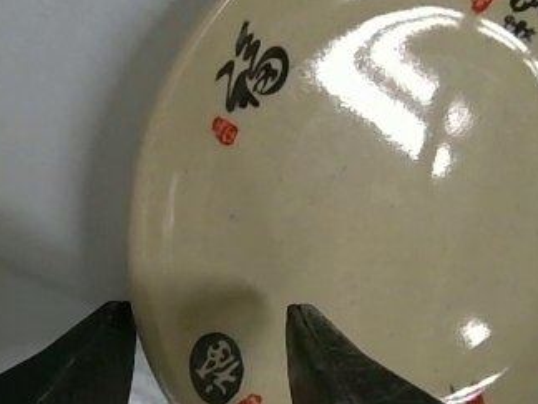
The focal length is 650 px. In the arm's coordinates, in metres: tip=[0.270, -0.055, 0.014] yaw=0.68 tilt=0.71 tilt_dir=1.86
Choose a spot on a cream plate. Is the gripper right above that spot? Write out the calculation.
Cream plate: pixel (429, 133)
Spot straight below the gripper: (203, 310)
Error right in the picture ≈ 0.058 m
Error up in the picture ≈ 0.039 m
Picture right, in the arm's axes = (cos(yaw), sin(yaw)) = (cos(0.68), sin(0.68)) = (0.778, 0.629)
Picture up, in the arm's axes = (-sin(yaw), cos(yaw)) = (-0.629, 0.778)
Move = error right * picture right + error up * picture up = 0.058 * (0.778, 0.629) + 0.039 * (-0.629, 0.778) = (0.021, 0.067) m
New position = tip + move = (0.270, -0.055) + (0.021, 0.067) = (0.291, 0.012) m
Distance to move = sqrt(0.021^2 + 0.067^2) = 0.070 m
Lined up (within 0.02 m)? 0.070 >= 0.02, so no
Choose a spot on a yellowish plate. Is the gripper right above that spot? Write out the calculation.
Yellowish plate: pixel (410, 202)
Spot straight below the gripper: (203, 310)
Error right in the picture ≈ 0.055 m
Error up in the picture ≈ 0.021 m
Picture right, in the arm's axes = (cos(yaw), sin(yaw)) = (cos(0.68), sin(0.68)) = (0.778, 0.629)
Picture up, in the arm's axes = (-sin(yaw), cos(yaw)) = (-0.629, 0.778)
Move = error right * picture right + error up * picture up = 0.055 * (0.778, 0.629) + 0.021 * (-0.629, 0.778) = (0.030, 0.051) m
New position = tip + move = (0.270, -0.055) + (0.030, 0.051) = (0.300, -0.004) m
Distance to move = sqrt(0.030^2 + 0.051^2) = 0.059 m
Lined up (within 0.02 m)? 0.059 >= 0.02, so no
